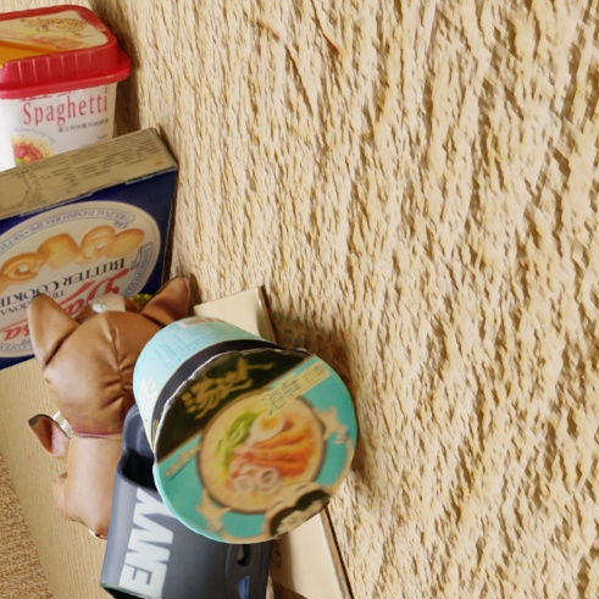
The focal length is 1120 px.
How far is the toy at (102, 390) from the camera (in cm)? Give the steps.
Edges: (188, 277), (93, 533)
Physical span ~ 20.7 cm
Apparent span = sqrt((188 - 93)**2 + (533 - 277)**2) = 273 px
Distance from the camera = focal length * physical span / apparent span = 1120 * 20.7 / 273 = 84.9 cm
